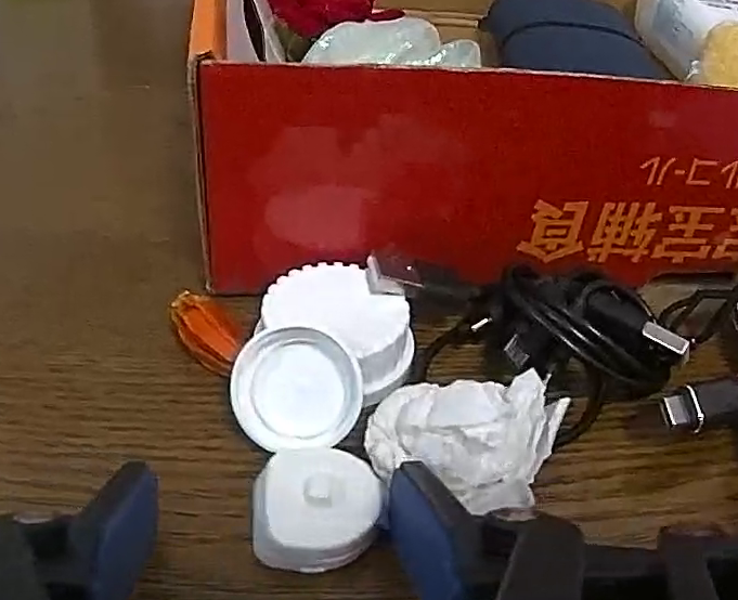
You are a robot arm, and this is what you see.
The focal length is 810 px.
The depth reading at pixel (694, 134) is 203 mm.
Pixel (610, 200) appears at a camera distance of 215 mm.
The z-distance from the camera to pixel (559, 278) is 211 mm.
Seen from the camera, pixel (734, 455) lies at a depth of 193 mm.
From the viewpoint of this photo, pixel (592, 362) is 194 mm away.
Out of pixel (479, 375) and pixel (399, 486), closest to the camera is pixel (399, 486).
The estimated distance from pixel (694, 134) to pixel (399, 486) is 129 mm.
